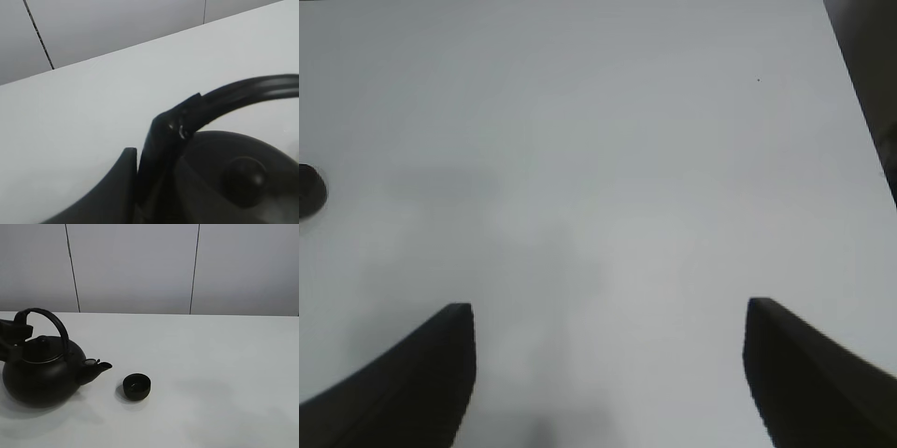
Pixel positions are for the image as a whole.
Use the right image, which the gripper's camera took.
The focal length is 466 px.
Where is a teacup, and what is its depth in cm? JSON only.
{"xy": [308, 188], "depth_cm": 37.2}
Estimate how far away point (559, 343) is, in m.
0.333
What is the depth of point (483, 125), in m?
0.436
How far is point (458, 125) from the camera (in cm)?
43.5
